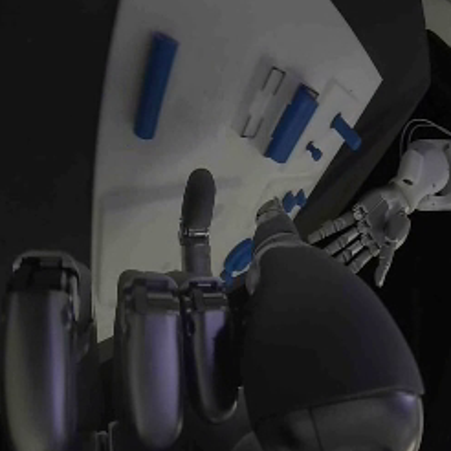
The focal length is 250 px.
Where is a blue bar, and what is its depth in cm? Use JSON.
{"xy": [162, 54], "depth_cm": 10.9}
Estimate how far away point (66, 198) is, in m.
0.147
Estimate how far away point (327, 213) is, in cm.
65.3
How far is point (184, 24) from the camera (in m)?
0.119
